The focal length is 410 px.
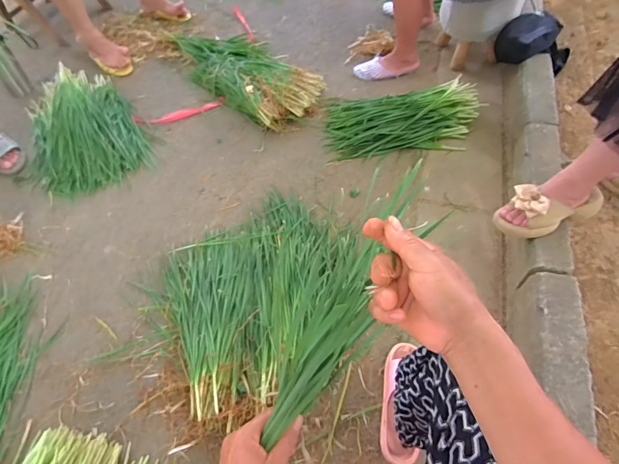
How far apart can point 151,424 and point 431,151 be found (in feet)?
3.426

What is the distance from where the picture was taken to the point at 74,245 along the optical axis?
107.7cm

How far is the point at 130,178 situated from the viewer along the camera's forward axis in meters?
1.216

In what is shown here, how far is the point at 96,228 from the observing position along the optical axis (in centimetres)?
110.8

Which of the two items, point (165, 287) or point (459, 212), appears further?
point (459, 212)

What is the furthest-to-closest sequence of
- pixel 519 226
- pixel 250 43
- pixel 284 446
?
1. pixel 250 43
2. pixel 519 226
3. pixel 284 446

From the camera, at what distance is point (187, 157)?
1.273 m

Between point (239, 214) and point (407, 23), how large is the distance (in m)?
0.883

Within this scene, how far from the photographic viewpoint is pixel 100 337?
0.933 meters

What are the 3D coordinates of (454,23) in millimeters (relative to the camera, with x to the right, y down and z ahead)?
(499, -716, 1395)

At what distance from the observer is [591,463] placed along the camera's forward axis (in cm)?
29.8

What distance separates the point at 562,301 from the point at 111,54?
1.641 m

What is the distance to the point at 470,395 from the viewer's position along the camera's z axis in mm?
332

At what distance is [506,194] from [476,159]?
0.147m

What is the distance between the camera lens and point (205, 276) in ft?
3.295

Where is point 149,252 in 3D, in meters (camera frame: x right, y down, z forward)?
(-0.422, 0.054, 1.072)

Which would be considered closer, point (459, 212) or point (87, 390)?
point (87, 390)

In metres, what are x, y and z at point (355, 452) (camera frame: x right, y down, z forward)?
(0.091, 0.437, 0.807)

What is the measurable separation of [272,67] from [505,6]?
2.593 feet

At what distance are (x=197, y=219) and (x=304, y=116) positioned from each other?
1.637 ft

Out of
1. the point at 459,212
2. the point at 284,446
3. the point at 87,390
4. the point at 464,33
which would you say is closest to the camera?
the point at 284,446

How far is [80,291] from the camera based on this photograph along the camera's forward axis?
1.002 meters

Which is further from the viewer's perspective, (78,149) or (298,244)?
(78,149)
